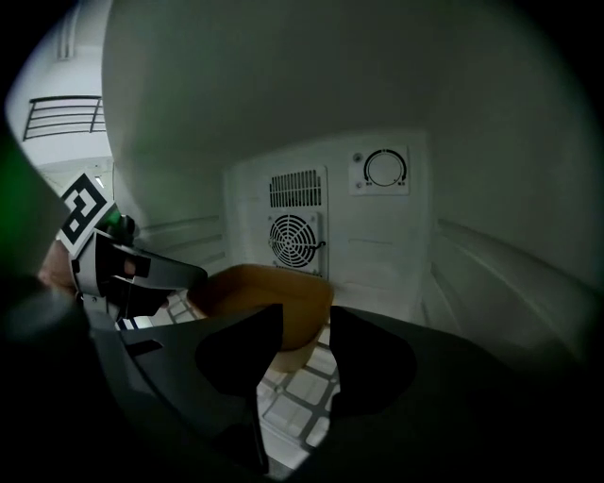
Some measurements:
far object point <194, 129> vs point <210, 197>: point <210, 197>
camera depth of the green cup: not visible
